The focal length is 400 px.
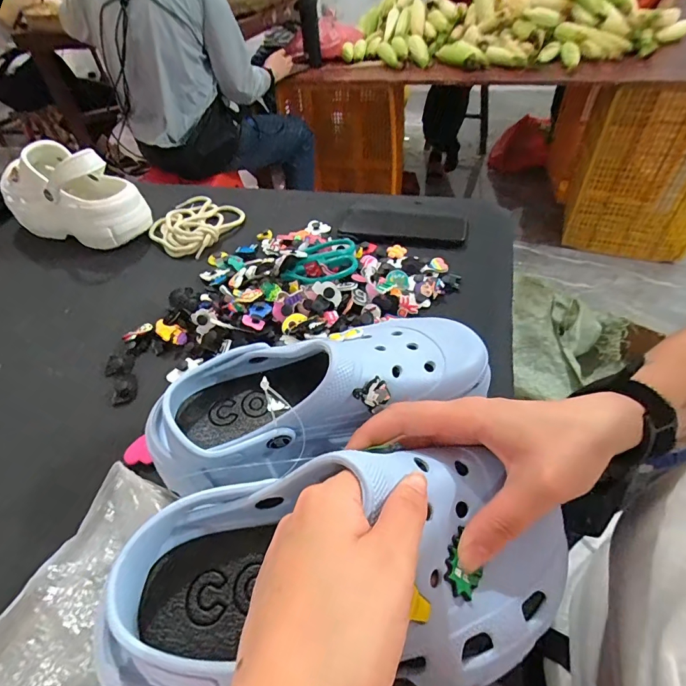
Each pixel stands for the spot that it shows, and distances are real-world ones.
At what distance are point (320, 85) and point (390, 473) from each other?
1806 mm

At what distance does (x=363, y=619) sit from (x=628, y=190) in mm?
1988

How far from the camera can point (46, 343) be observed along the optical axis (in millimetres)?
444

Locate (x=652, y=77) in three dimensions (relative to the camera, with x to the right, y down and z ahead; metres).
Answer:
(1.114, -0.955, 1.414)

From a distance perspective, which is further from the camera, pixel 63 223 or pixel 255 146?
pixel 255 146

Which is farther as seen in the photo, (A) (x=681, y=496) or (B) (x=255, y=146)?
(B) (x=255, y=146)

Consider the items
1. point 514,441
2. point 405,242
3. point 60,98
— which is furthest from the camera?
point 60,98

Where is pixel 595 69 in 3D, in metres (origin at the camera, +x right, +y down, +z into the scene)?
(0.900, -0.974, 1.400)

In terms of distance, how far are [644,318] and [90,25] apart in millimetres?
2100

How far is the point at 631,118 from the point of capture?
1.46 meters

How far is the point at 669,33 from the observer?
1.63m

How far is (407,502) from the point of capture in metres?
0.18

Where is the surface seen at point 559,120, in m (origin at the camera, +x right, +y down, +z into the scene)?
(1.121, -1.154, 2.044)

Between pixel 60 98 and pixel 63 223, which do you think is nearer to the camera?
pixel 63 223

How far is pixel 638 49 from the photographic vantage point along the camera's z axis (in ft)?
4.91

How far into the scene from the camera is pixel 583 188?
5.256 ft

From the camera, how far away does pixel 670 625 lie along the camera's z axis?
206 millimetres

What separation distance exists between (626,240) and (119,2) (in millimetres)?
1908

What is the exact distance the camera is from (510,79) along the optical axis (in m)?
1.35

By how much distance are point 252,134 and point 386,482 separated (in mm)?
1489

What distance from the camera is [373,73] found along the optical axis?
1.49 m

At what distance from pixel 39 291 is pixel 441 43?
71.34 inches

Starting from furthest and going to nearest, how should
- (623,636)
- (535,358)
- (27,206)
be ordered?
(535,358) > (27,206) > (623,636)
